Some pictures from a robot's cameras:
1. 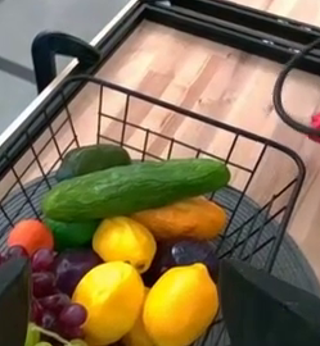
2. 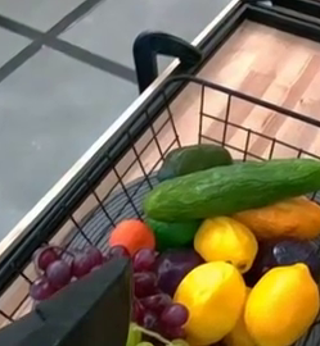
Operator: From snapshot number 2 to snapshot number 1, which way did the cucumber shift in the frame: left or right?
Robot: Left
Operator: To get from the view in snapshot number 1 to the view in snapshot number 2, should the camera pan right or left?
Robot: Left
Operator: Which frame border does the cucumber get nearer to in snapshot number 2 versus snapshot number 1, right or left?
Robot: Right
